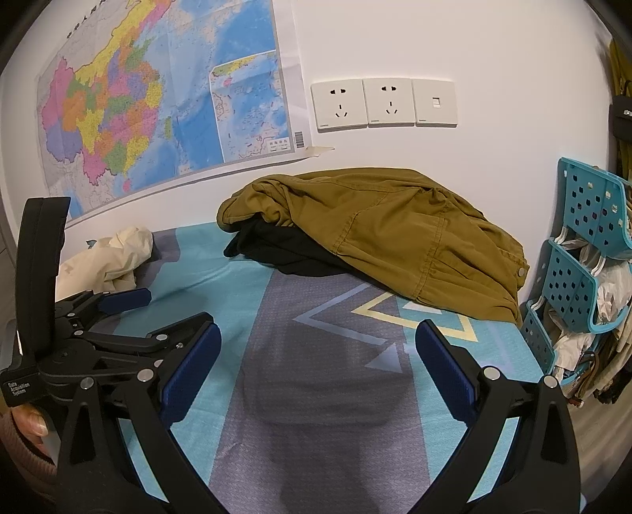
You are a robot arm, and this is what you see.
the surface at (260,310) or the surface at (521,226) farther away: surface at (521,226)
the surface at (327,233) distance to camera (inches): 12
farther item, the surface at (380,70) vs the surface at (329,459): surface at (380,70)
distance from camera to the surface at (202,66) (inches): 12
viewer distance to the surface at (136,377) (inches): 2
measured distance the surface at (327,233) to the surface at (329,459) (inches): 9
